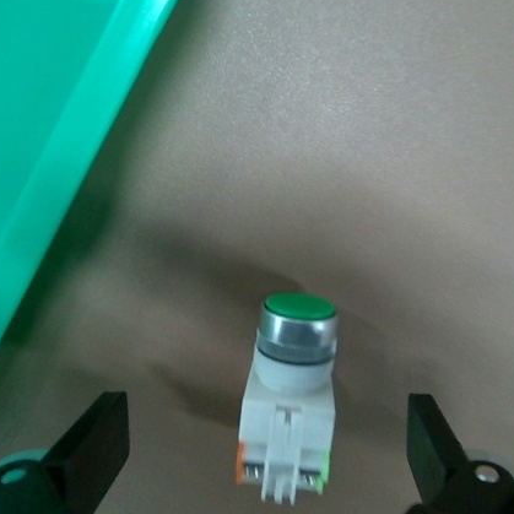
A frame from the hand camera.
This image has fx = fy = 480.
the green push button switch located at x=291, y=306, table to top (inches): 1.3
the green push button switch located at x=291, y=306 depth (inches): 6.2
